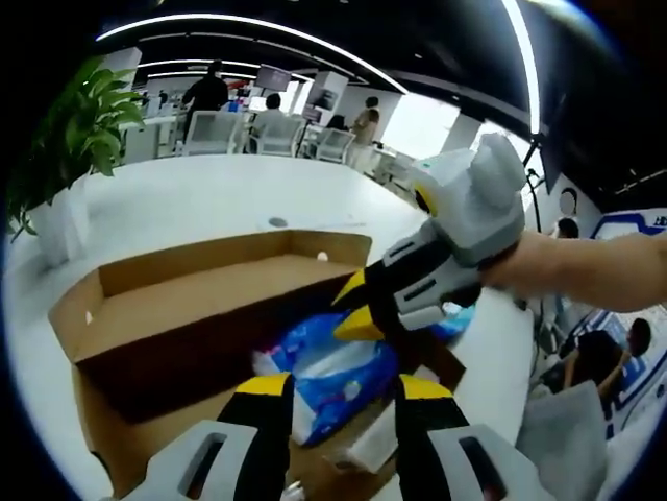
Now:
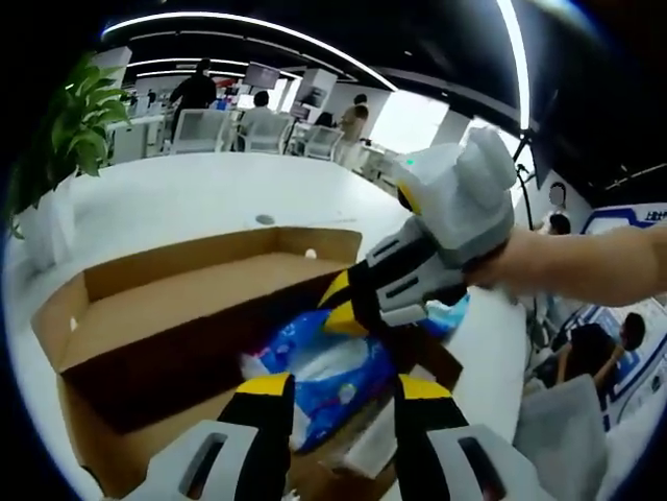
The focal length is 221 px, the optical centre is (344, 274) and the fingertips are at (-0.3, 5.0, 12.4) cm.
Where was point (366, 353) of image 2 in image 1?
[372, 354]
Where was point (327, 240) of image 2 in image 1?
[339, 244]
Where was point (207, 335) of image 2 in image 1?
[222, 332]
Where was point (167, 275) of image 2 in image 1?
[181, 274]
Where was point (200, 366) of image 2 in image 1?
[214, 362]
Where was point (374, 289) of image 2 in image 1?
[392, 293]
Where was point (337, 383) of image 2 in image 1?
[342, 380]
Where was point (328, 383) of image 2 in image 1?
[334, 380]
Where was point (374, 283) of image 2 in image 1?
[391, 285]
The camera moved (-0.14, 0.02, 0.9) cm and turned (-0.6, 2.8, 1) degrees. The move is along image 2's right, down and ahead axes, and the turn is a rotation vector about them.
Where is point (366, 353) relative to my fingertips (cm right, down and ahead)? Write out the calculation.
Match in image 1: (372, 354)
Lens distortion: small
Corrected for the turn = (372, 354) rotated by (0.6, -2.8, -1) degrees = (362, 351)
Disparity in x = 362 − 366 = -4 px, too small to triangulate
Estimated depth ≈ 18.9 cm
Right of the camera ≈ 2.0 cm
Down from the camera ≈ 7.1 cm
From the fingertips = (right, down, depth) − fingertips = (2.0, 7.1, 18.9) − (-0.3, 5.0, 12.4) = (2.3, 2.1, 6.5) cm
Is that point where the fingertips would close? no
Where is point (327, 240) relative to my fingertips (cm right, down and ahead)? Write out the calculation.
Match in image 1: (339, 244)
Lens distortion: small
Corrected for the turn = (339, 244) rotated by (0.6, -2.8, -1) degrees = (328, 242)
Disparity in y = 242 − 240 = 2 px, too small to triangulate
Estimated depth ≈ 26.6 cm
Right of the camera = (x − centre x) × depth / focal length = (327 − 344) × 26.6 / 221 = -2.0 cm
Down from the camera = (y − centre y) × depth / focal length = (240 − 274) × 26.6 / 221 = -4.1 cm
From the fingertips = (right, down, depth) − fingertips = (-2.0, -4.1, 26.6) − (-0.3, 5.0, 12.4) = (-1.7, -9.1, 14.2) cm
Is that point where the fingertips would close? no
